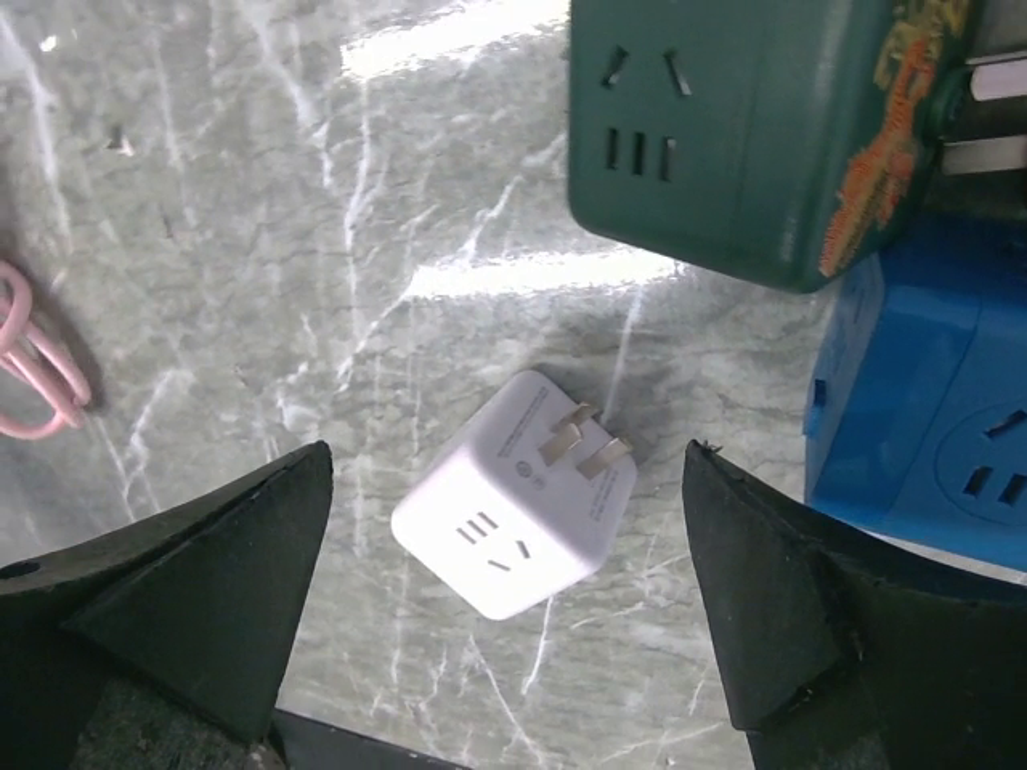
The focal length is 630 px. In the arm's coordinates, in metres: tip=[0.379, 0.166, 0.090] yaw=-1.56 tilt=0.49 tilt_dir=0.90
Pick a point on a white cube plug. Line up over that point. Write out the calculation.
White cube plug: pixel (511, 517)
Going straight down, the gripper lands at: (601, 322)
Error right in the image ~ -0.007 m
Error up in the image ~ -0.039 m
Image right, in the arm's axes = (cos(yaw), sin(yaw)) = (cos(-1.56), sin(-1.56)) = (0.011, -1.000)
Image up, in the arm's axes = (-sin(yaw), cos(yaw)) = (1.000, 0.011)
Move = error right * image right + error up * image up = -0.007 * (0.011, -1.000) + (-0.039) * (1.000, 0.011) = (-0.039, 0.007) m
Goal = tip + move = (0.379, 0.166) + (-0.039, 0.007) = (0.340, 0.173) m
Length of the move = sqrt((-0.039)**2 + 0.007**2) = 0.040 m
Lined up before moving (within 0.02 m)? 0.040 >= 0.02, so no
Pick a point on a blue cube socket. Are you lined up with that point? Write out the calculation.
Blue cube socket: pixel (918, 389)
Going straight down, the gripper lands at: (601, 322)
Error right in the image ~ 0.080 m
Error up in the image ~ 0.029 m (measured in the arm's xy plane; from this camera angle, the point appears below the landing spot)
Image right, in the arm's axes = (cos(yaw), sin(yaw)) = (cos(-1.56), sin(-1.56)) = (0.011, -1.000)
Image up, in the arm's axes = (-sin(yaw), cos(yaw)) = (1.000, 0.011)
Move = error right * image right + error up * image up = 0.080 * (0.011, -1.000) + 0.029 * (1.000, 0.011) = (0.030, -0.080) m
Goal = tip + move = (0.379, 0.166) + (0.030, -0.080) = (0.409, 0.086) m
Length of the move = sqrt(0.030**2 + (-0.080)**2) = 0.085 m
Lined up (within 0.02 m)? 0.085 >= 0.02, so no
